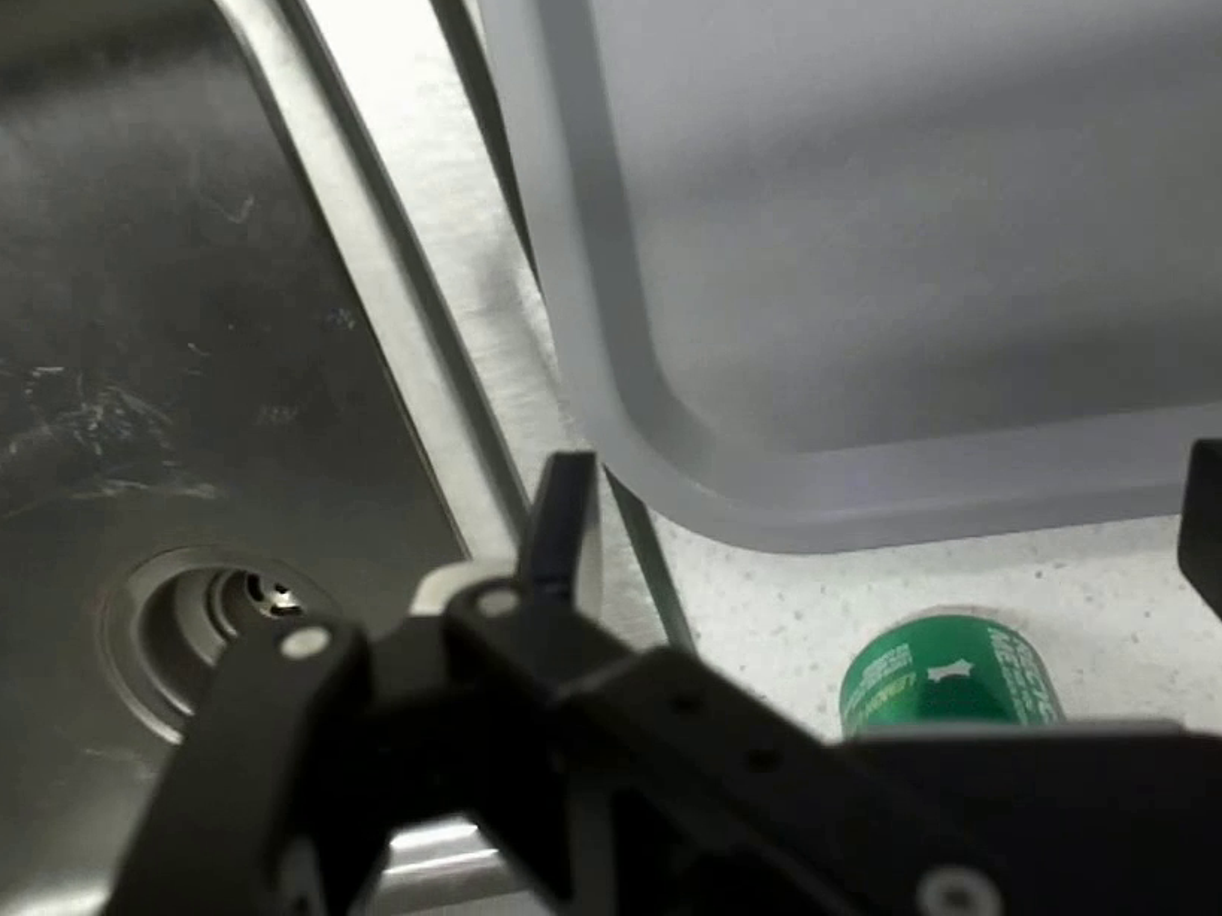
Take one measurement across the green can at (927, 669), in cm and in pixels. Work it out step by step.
Actual span ≈ 5.1 cm
Edges: (845, 675), (1042, 663)
Span in the image = √((1042 - 845)² + (675 - 663)²) = 197 px
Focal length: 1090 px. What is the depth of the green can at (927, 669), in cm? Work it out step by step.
Distance = focal length × actual span / span in the image = 1090 × 5.1 / 197 = 28.2 cm
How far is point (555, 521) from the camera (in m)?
0.135
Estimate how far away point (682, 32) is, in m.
0.233
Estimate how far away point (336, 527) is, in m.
0.450
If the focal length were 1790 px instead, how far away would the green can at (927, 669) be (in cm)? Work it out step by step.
Distance = focal length × actual span / span in the image = 1790 × 5.1 / 197 = 46.3 cm
